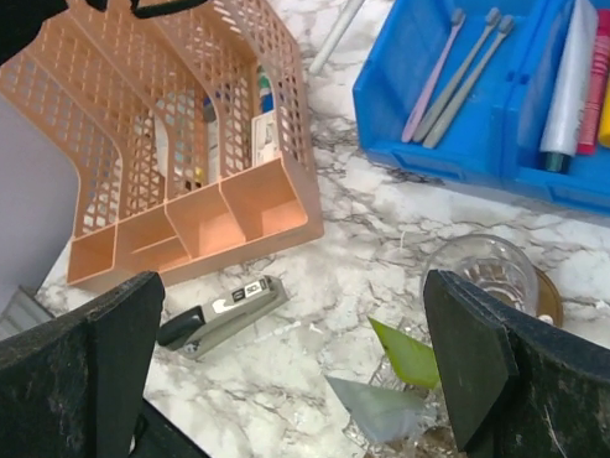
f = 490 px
[INFO] lateral correction for the beige toothbrush @ column 443, row 123: right
[INFO] remaining fingertip advance to the beige toothbrush @ column 443, row 123 (cm): 34
